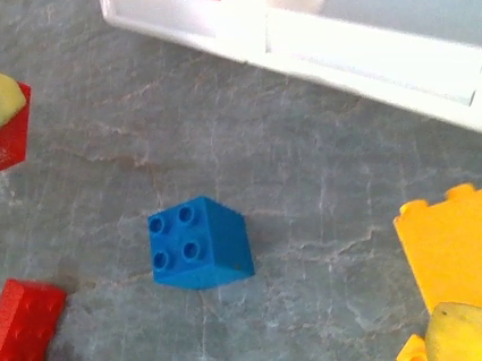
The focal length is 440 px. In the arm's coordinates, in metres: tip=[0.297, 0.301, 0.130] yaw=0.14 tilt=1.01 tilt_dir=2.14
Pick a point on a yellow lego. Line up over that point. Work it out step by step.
Yellow lego: pixel (464, 252)
Where the gripper would land: (355, 340)
Offset right in the image ≈ 0.047 m
Offset up in the image ≈ 0.025 m
Image right, in the arm's axes = (cos(yaw), sin(yaw)) = (cos(0.14), sin(0.14)) = (0.990, 0.140)
Image up, in the arm's axes = (-sin(yaw), cos(yaw)) = (-0.140, 0.990)
Move = offset right × image right + offset up × image up = 0.047 × (0.990, 0.140) + 0.025 × (-0.140, 0.990) = (0.043, 0.031) m
Goal = tip + move = (0.297, 0.301) + (0.043, 0.031) = (0.340, 0.332) m
Distance to move = √(0.043² + 0.031²) = 0.053 m
Already lined up (within 0.02 m)? 0.053 ≥ 0.02, so no
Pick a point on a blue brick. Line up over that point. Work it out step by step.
Blue brick: pixel (200, 241)
Where the gripper would land: (355, 340)
Offset right in the image ≈ -0.047 m
Offset up in the image ≈ 0.039 m
Image right, in the arm's axes = (cos(yaw), sin(yaw)) = (cos(0.14), sin(0.14)) = (0.990, 0.140)
Image up, in the arm's axes = (-sin(yaw), cos(yaw)) = (-0.140, 0.990)
Move = offset right × image right + offset up × image up = -0.047 × (0.990, 0.140) + 0.039 × (-0.140, 0.990) = (-0.052, 0.032) m
Goal = tip + move = (0.297, 0.301) + (-0.052, 0.032) = (0.245, 0.333) m
Distance to move = √((-0.052)² + 0.032²) = 0.061 m
Already lined up (within 0.02 m)? 0.061 ≥ 0.02, so no
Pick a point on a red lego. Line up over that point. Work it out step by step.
Red lego: pixel (20, 331)
Where the gripper would land: (355, 340)
Offset right in the image ≈ -0.176 m
Offset up in the image ≈ 0.007 m
Image right, in the arm's axes = (cos(yaw), sin(yaw)) = (cos(0.14), sin(0.14)) = (0.990, 0.140)
Image up, in the arm's axes = (-sin(yaw), cos(yaw)) = (-0.140, 0.990)
Move = offset right × image right + offset up × image up = -0.176 × (0.990, 0.140) + 0.007 × (-0.140, 0.990) = (-0.175, -0.018) m
Goal = tip + move = (0.297, 0.301) + (-0.175, -0.018) = (0.122, 0.283) m
Distance to move = √((-0.175)² + (-0.018)²) = 0.176 m
Already lined up (within 0.02 m)? 0.176 ≥ 0.02, so no
